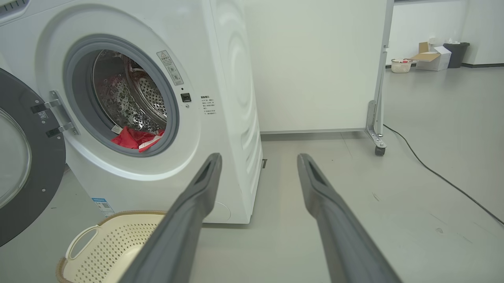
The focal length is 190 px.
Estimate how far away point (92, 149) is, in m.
0.574
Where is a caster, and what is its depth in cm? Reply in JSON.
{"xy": [378, 150], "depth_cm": 89.5}
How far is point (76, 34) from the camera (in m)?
0.409
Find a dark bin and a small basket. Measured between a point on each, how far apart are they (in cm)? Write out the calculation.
Dark bin: at (457, 49), depth ≈ 216.2 cm
Small basket: at (401, 67), depth ≈ 232.9 cm
Difference across the image ≈ 63.1 cm
Depth difference = 232.9 − 216.2 = 16.7 cm
Distance = √(difference across the image² + depth difference²) = √(63.1² + 16.7²) = 65.3 cm
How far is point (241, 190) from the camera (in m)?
0.554
